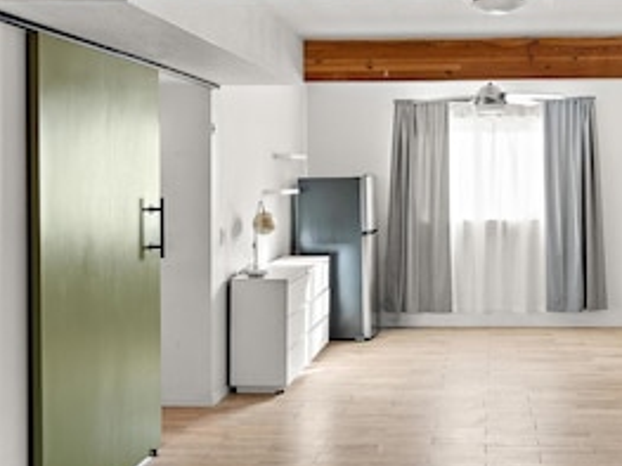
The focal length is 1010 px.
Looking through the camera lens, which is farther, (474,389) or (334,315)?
(334,315)

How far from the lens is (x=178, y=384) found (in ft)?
21.9

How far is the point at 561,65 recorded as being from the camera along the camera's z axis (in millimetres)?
6533

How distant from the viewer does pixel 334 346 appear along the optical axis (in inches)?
343

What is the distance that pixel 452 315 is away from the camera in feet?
31.5

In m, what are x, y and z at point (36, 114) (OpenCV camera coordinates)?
(-1.03, -0.45, 4.00)

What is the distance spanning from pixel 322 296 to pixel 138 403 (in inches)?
133

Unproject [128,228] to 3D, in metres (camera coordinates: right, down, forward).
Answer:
(-0.86, -0.03, 5.03)

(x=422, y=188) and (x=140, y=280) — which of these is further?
(x=422, y=188)

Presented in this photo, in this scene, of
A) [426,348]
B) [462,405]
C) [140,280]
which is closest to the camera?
[140,280]

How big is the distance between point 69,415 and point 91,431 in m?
0.24

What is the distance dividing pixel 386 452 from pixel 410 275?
4.39 m

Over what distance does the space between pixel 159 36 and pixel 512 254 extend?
587cm

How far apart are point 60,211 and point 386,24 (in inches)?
97.6

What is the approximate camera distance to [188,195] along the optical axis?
259 inches

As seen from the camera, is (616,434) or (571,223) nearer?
(616,434)

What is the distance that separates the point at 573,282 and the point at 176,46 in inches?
226

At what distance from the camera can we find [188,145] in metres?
6.59

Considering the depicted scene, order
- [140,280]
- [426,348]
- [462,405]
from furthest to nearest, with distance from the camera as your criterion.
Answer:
[426,348] → [462,405] → [140,280]

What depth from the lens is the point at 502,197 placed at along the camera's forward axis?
950 cm

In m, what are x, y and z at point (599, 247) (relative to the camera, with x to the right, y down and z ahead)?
(2.73, 0.14, 9.29)

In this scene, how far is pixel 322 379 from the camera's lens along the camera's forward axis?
287 inches

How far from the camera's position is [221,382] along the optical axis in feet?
22.5
